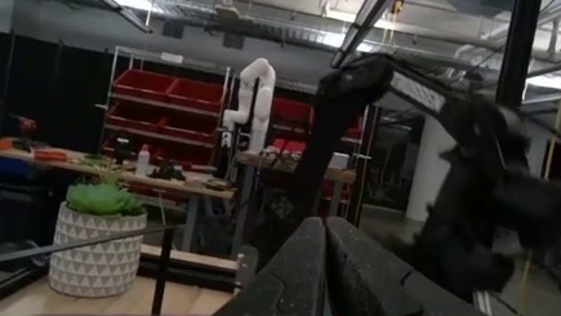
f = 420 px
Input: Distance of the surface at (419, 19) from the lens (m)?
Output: 4.22 metres.
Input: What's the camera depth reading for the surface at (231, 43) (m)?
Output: 4.64 metres.
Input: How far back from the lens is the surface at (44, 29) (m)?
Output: 4.45 metres.
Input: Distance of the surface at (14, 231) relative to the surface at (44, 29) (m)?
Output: 2.71 metres.
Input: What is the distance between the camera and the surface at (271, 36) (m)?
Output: 4.67 metres.
